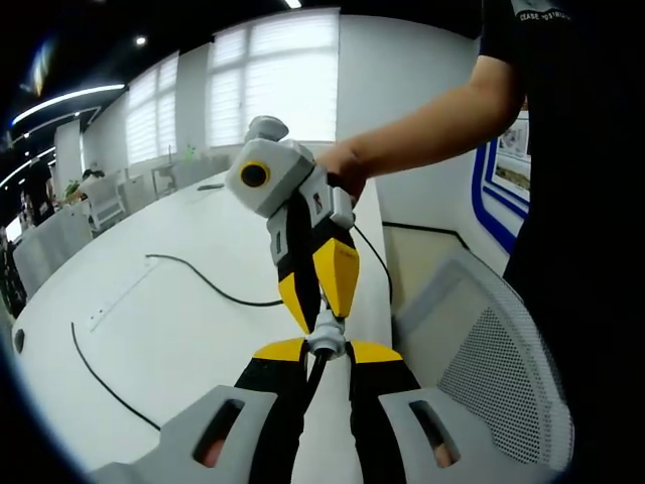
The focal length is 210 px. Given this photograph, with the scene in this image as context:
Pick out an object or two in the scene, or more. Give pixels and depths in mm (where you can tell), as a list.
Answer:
- cable (314, 374)
- gland (326, 338): 110 mm

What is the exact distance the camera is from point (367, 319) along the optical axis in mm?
343

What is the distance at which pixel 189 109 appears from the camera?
7.287ft

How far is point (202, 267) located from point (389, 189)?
2302 millimetres

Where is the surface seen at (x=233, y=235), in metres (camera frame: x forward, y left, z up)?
(0.596, 0.279, 0.023)

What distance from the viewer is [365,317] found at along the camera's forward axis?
1.136 ft

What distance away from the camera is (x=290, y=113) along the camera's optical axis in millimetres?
2175

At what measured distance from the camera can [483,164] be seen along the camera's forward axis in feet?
5.13

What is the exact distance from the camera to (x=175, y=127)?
2376 mm

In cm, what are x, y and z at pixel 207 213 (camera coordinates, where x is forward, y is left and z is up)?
(75.6, 48.0, 12.1)

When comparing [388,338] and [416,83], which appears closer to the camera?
[388,338]

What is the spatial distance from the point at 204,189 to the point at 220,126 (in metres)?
1.91

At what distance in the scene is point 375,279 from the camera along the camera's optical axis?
1.435ft

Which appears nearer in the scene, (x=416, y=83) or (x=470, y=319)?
(x=470, y=319)

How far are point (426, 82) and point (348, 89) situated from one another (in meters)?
0.91

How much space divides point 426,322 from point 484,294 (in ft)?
0.36

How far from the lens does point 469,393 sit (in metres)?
0.16

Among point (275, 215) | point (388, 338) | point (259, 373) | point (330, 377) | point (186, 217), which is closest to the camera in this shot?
point (259, 373)
